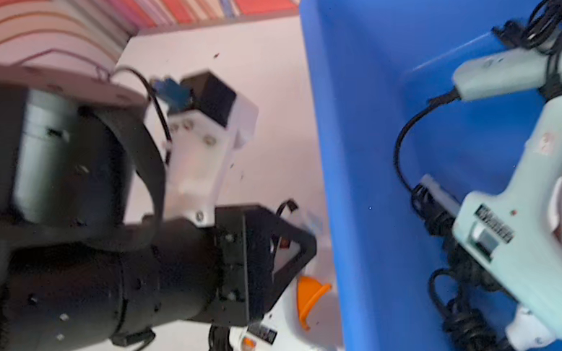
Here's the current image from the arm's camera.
How far from the camera would you say the point at (449, 166) is? No need to be exact.
=> 40 centimeters
distance from camera to the point at (62, 23)? No need to be exact.
=> 80 centimeters
Could you estimate how far the point at (148, 231) is from the camera? No need to be exact.
=> 30 centimeters
What's the z-distance of the point at (224, 11) from the camera? No need to be exact.
=> 72 centimeters
what is distance of the point at (505, 327) to the camera
No need to be exact.
=> 31 centimeters
